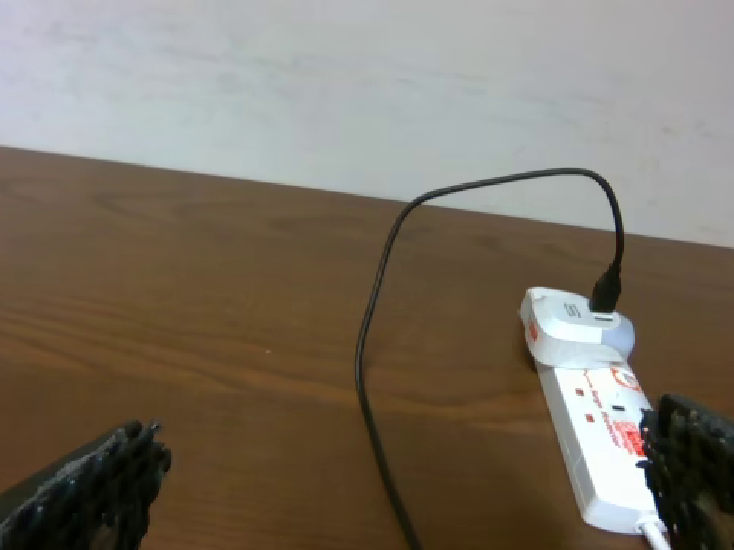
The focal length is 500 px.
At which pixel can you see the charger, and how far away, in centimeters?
(569, 318), 33.1 centimeters

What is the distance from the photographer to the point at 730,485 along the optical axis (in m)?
0.068

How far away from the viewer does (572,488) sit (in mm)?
279

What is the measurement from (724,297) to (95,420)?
561 mm

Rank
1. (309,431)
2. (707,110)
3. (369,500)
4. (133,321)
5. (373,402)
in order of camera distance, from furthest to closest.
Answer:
(707,110), (133,321), (373,402), (309,431), (369,500)

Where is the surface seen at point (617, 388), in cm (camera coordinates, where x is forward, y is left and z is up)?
(31.6, -16.3, -7.4)

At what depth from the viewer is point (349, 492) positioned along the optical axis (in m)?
0.267

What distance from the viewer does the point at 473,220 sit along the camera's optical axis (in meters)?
0.584

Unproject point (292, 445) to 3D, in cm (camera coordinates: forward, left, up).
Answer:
(29.1, 4.3, -9.9)

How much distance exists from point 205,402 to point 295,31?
1.301ft

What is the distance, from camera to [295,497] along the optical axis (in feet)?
0.860

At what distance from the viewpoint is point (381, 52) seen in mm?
521

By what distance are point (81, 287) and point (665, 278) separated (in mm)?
552

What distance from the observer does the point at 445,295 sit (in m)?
0.441

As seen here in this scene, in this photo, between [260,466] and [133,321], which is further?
[133,321]

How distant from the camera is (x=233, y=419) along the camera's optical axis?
303 millimetres

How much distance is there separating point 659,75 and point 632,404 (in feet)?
1.248

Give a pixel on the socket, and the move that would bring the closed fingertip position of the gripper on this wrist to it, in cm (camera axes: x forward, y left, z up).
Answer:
(597, 413), offset (20.3, -13.8, -5.0)

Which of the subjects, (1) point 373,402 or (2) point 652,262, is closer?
(1) point 373,402
